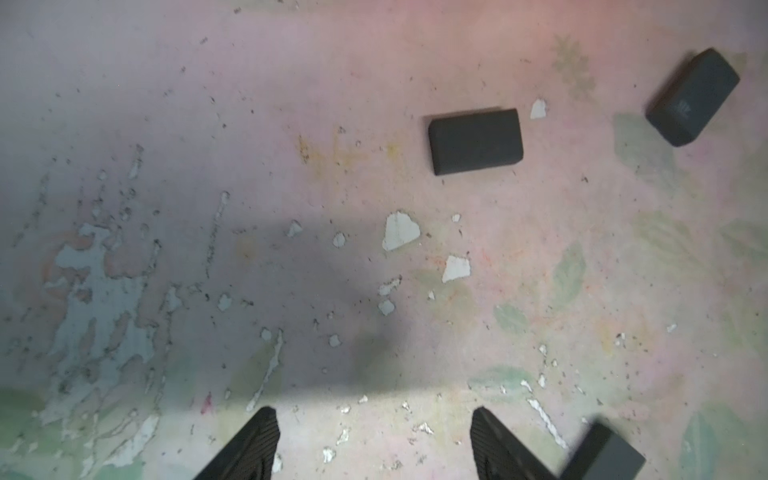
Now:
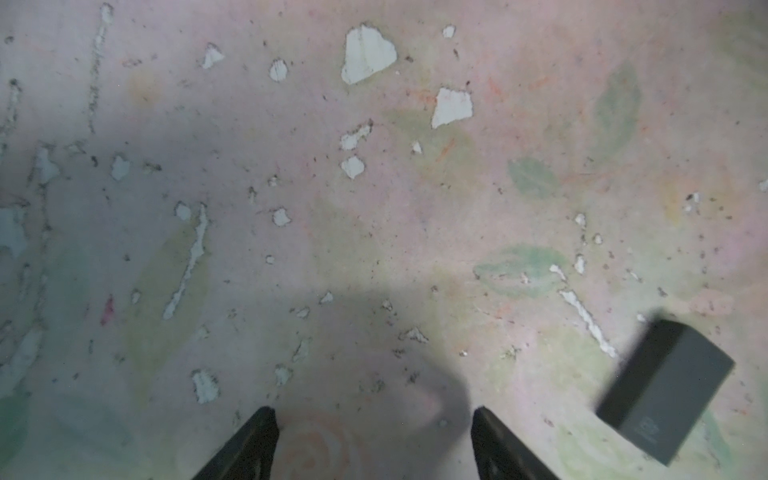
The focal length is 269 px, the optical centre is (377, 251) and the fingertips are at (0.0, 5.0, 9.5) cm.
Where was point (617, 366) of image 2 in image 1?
[567, 455]
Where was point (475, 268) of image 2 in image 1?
[469, 381]
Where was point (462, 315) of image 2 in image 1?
[458, 414]
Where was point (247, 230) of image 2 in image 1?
[310, 349]
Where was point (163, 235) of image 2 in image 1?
[250, 351]
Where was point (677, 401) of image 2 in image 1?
out of view
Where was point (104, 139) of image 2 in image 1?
[215, 282]
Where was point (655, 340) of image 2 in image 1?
[592, 439]
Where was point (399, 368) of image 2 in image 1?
[411, 452]
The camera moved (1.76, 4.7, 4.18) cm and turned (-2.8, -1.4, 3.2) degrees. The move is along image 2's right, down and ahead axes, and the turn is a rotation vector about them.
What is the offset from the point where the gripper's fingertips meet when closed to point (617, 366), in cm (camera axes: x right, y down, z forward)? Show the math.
Same point in image 1: (567, 455)
Lens distortion: small, but non-square pixels can throw off triangulation
Estimated depth ≈ 10.2 cm
Right of the camera ≈ 9.1 cm
Down from the camera ≈ 4.1 cm
Offset = (right, down, depth) − fingertips = (9.1, 4.1, 10.2) − (0.0, 5.0, 9.5) = (9.1, -0.9, 0.7) cm
Between the fingers? no
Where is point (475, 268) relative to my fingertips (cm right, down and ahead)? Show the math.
Same point in image 1: (469, 381)
Lens distortion: small, but non-square pixels can throw off triangulation
Estimated depth ≈ 9.8 cm
Right of the camera = (x − centre x) × depth / focal length = (475 − 377) × 9.8 / 269 = 3.6 cm
Down from the camera = (y − centre y) × depth / focal length = (268 − 251) × 9.8 / 269 = 0.6 cm
Offset = (right, down, depth) − fingertips = (3.6, 0.6, 9.8) − (0.0, 5.0, 9.5) = (3.6, -4.4, 0.3) cm
Between the fingers? no
